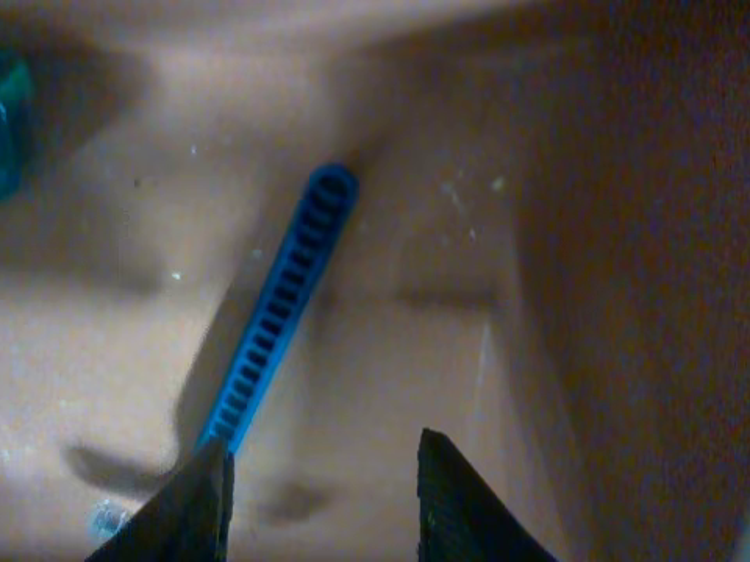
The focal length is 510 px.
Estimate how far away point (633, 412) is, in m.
0.13
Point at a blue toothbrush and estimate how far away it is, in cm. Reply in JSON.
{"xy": [328, 197], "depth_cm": 12.1}
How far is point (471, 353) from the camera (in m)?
0.13
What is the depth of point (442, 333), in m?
0.13
